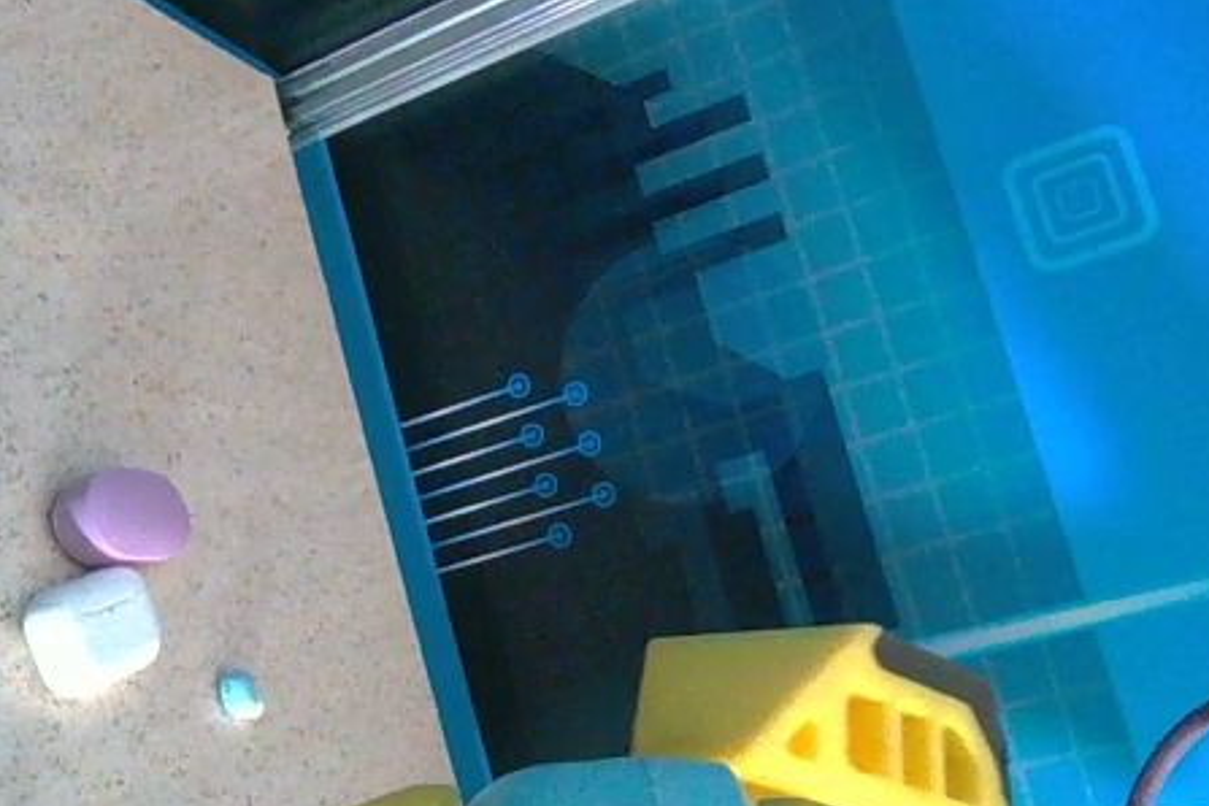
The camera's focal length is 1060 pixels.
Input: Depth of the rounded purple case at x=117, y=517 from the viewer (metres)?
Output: 0.44 metres
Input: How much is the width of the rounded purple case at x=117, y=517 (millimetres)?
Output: 40 millimetres
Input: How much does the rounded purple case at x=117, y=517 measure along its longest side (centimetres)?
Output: 6 centimetres
